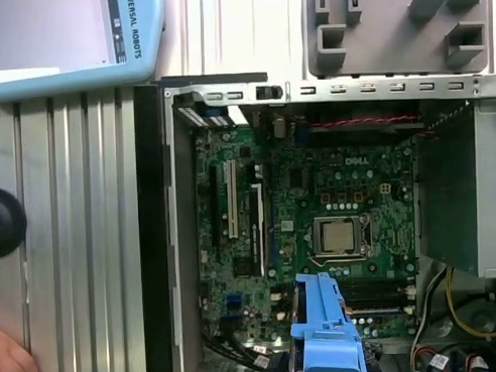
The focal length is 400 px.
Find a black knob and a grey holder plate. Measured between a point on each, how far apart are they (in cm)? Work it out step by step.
Black knob: at (0, 211), depth ≈ 45.5 cm
Grey holder plate: at (383, 19), depth ≈ 45.4 cm
Offset in the image plane ≈ 49.3 cm
Depth offset = 45.5 - 45.4 = 0.1 cm
Distance = sqrt(offset in the image plane^2 + depth offset^2) = sqrt(49.3^2 + 0.1^2) = 49.3 cm
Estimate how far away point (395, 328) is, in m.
0.46
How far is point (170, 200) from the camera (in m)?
0.30
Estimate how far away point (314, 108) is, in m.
0.30
